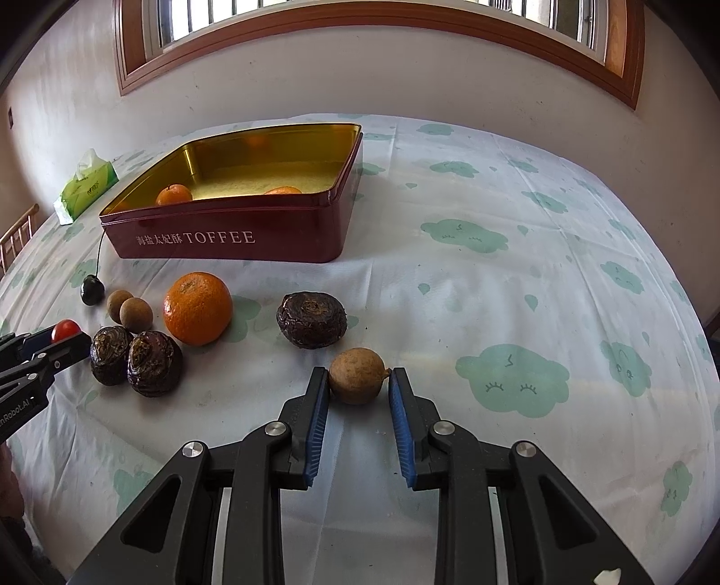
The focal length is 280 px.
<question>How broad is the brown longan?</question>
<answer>around 2.3 cm</answer>
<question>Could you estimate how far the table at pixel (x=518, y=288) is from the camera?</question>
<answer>around 17.1 cm</answer>
